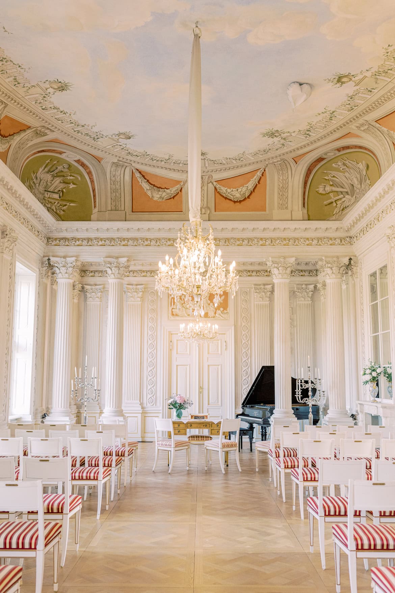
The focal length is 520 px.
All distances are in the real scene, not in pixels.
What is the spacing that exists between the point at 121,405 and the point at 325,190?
6.89 m

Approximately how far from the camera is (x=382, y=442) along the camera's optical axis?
6.23 meters

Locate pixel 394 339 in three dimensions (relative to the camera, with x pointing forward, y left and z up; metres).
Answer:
(9.10, -3.49, -0.76)

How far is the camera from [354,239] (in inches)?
458

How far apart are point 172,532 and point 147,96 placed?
643 cm

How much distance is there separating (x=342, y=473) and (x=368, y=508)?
861mm

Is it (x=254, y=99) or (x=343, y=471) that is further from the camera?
(x=254, y=99)

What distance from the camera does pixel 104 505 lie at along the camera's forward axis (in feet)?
22.3

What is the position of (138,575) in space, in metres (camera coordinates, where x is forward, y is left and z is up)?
(4.34, 0.50, -2.35)

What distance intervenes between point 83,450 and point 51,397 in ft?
20.2

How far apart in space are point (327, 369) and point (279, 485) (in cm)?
474

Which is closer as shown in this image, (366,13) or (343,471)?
(343,471)

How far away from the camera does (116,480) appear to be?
841cm

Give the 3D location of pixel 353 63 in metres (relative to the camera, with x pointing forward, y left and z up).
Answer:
(7.43, -2.26, 3.36)

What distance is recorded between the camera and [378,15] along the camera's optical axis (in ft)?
20.9

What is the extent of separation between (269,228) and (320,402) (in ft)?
13.5

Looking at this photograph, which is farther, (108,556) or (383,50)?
(383,50)

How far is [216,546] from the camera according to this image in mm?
5121

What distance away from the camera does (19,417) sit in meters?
10.8

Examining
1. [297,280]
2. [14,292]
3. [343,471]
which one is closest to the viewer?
[343,471]

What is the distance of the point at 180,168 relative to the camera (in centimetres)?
1168

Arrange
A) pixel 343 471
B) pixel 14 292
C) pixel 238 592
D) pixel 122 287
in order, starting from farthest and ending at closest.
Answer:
1. pixel 122 287
2. pixel 14 292
3. pixel 343 471
4. pixel 238 592

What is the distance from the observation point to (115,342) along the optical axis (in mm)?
11883
